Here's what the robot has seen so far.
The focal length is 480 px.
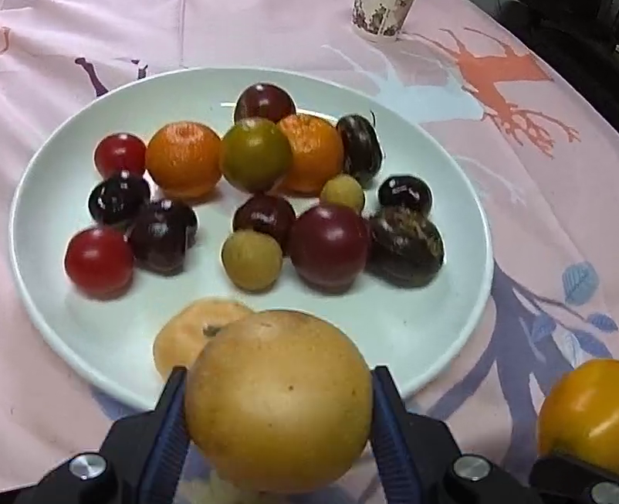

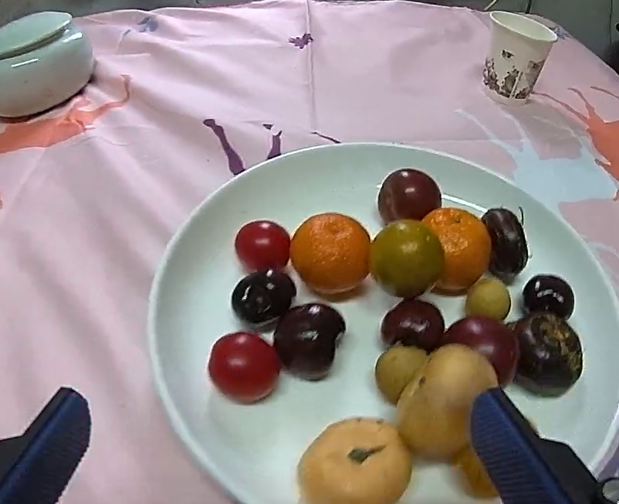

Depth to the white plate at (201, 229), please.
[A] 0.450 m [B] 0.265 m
[B] 0.265 m
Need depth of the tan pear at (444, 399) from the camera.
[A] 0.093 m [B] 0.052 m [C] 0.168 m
[C] 0.168 m
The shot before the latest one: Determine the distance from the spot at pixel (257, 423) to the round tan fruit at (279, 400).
0.007 m.
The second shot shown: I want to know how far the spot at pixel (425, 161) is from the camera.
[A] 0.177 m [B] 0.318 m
[B] 0.318 m
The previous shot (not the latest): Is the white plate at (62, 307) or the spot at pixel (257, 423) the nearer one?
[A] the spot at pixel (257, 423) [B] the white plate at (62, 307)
[A] the spot at pixel (257, 423)
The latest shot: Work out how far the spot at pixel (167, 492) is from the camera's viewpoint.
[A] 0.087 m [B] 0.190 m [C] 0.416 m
[B] 0.190 m
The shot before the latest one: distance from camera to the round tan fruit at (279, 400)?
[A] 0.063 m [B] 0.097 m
[B] 0.097 m
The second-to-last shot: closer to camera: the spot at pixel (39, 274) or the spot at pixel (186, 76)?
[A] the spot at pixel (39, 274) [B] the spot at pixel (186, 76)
[A] the spot at pixel (39, 274)
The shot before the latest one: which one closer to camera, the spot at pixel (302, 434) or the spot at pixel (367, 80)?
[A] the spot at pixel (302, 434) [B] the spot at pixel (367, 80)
[A] the spot at pixel (302, 434)
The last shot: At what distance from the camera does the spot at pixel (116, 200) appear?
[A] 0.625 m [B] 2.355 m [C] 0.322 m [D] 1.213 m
[C] 0.322 m
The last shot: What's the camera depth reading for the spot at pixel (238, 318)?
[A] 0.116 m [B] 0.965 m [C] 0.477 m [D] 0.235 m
[D] 0.235 m
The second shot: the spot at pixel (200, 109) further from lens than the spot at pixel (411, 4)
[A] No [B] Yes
[A] No
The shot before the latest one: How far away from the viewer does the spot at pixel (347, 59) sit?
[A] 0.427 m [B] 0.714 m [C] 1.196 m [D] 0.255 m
[A] 0.427 m
